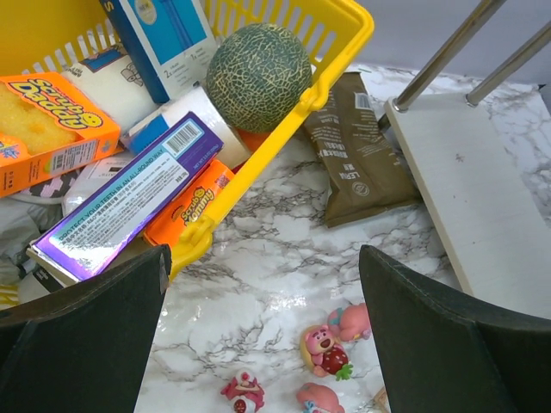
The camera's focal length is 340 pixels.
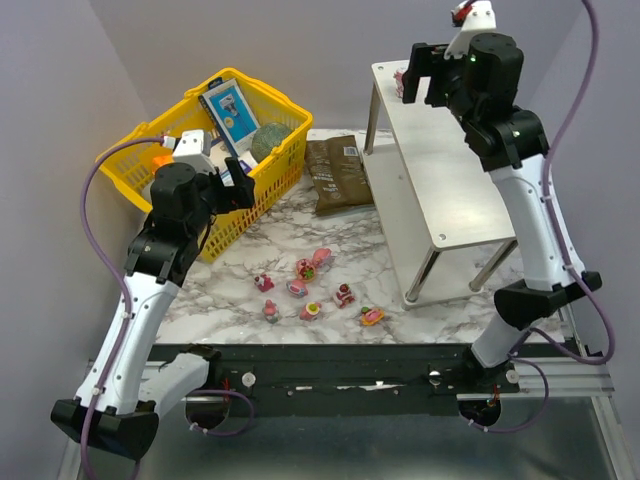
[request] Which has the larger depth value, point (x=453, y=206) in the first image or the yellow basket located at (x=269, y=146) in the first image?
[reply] Point (x=453, y=206) in the first image.
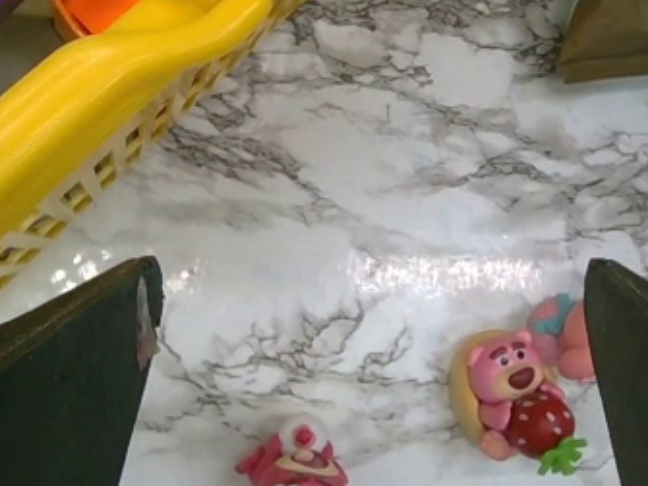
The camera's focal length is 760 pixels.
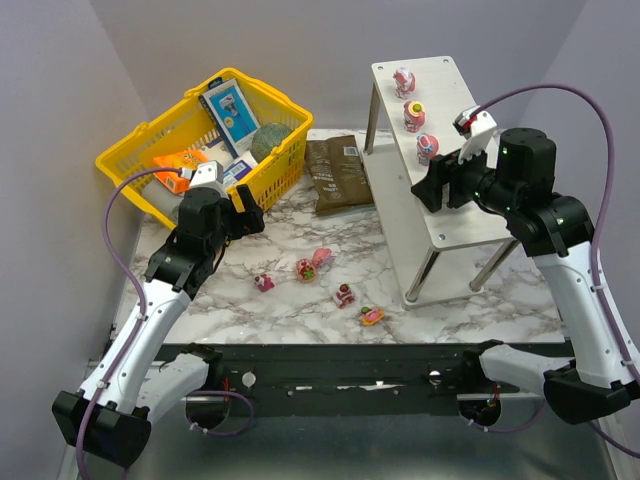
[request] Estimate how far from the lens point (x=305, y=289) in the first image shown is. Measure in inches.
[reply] 18.7 in.
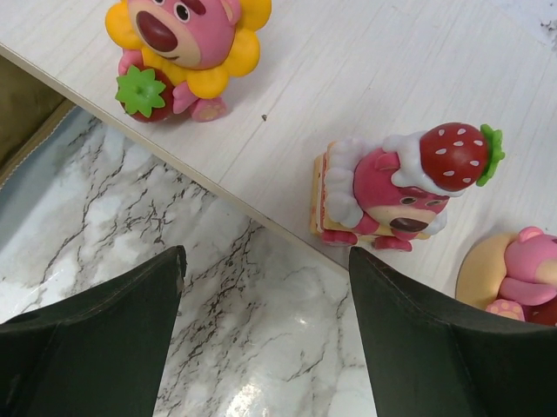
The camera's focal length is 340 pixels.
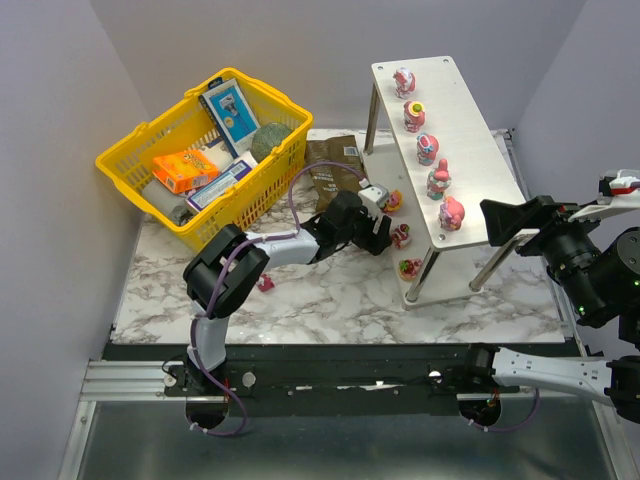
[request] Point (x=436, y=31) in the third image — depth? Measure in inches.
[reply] 16.2 in.
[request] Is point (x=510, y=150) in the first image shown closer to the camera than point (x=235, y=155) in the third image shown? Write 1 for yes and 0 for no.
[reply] 0
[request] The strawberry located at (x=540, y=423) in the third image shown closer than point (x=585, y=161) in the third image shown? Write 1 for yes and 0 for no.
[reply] 1
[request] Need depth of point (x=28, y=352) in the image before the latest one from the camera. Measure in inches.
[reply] 2.2 in.
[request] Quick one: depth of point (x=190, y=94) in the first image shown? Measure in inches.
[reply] 14.7 in.
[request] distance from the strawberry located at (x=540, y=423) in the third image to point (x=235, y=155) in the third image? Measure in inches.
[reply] 7.6 in.
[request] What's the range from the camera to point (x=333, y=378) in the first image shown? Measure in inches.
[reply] 17.3 in.
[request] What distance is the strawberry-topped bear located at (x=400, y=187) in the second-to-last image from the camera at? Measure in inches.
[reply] 4.4 in.
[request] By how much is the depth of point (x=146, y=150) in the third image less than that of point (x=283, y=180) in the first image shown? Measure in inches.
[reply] 6.2 in.
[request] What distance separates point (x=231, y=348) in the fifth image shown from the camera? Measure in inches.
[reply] 7.9 in.
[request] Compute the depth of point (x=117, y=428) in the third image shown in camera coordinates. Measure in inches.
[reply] 5.3 in.
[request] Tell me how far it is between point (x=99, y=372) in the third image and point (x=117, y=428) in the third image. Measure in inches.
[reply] 0.5 in.
